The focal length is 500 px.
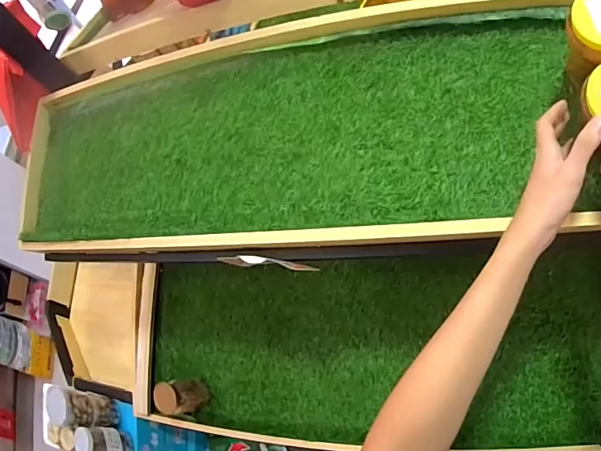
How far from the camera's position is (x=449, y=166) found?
2.022 ft

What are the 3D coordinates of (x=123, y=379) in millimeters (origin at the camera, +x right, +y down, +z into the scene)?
(-535, 418, 1316)

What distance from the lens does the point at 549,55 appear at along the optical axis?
57.4 cm

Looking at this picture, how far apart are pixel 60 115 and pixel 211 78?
0.430 metres

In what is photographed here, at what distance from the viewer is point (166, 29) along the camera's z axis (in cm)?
90.5

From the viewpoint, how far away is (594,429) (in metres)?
0.748

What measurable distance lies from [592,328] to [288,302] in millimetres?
648

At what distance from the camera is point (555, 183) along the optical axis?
0.401 m

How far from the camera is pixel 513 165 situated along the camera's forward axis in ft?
1.887

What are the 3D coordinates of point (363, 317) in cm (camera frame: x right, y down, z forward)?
(12.6, 19.2, 102.8)

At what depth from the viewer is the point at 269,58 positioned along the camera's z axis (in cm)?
77.1

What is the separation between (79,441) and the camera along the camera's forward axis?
1.054 meters

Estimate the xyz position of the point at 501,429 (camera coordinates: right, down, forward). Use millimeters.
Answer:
(361, 403, 851)

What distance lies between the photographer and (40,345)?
7.428 feet
